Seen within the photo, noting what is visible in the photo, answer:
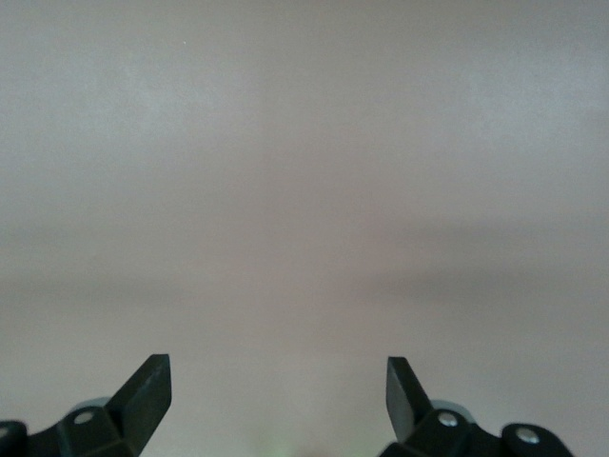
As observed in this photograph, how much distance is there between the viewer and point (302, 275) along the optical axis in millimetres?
589

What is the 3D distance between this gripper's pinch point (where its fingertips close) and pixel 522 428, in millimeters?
95

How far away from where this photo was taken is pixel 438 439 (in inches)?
3.79

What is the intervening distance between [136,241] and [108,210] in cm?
6.3

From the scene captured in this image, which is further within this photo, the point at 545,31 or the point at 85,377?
the point at 85,377

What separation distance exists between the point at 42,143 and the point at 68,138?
0.137ft

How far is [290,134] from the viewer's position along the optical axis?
0.539 metres

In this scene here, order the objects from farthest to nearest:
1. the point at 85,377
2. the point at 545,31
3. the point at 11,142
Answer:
the point at 85,377 > the point at 11,142 > the point at 545,31

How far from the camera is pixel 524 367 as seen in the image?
62.3 centimetres

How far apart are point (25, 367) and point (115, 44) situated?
55.7 centimetres

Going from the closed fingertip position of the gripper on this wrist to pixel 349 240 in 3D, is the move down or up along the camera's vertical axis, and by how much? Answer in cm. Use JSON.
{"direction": "up", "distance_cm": 4.4}

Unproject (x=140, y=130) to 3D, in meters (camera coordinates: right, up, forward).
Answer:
(-0.245, 0.146, 0.539)

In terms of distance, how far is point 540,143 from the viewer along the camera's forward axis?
21.23 inches

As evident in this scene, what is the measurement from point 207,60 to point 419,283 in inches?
18.18

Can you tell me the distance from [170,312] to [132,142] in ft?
0.904

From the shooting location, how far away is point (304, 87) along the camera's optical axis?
524mm

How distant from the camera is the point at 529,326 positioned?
606mm

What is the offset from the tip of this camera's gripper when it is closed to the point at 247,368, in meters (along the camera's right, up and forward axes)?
(-0.090, -0.178, 0.464)

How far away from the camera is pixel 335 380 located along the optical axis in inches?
24.85

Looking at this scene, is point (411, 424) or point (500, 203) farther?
point (500, 203)

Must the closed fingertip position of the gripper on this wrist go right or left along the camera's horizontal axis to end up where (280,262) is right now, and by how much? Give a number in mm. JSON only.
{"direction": "left", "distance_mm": 31}

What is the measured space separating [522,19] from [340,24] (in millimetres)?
251

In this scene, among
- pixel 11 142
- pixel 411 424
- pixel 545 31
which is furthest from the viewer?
pixel 11 142

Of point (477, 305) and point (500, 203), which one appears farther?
point (477, 305)

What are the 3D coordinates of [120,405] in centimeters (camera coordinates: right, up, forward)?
(-5.8, -5.5, 11.4)

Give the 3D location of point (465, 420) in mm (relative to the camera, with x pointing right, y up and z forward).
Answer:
(46, -55, 105)

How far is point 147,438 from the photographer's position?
4.95 inches
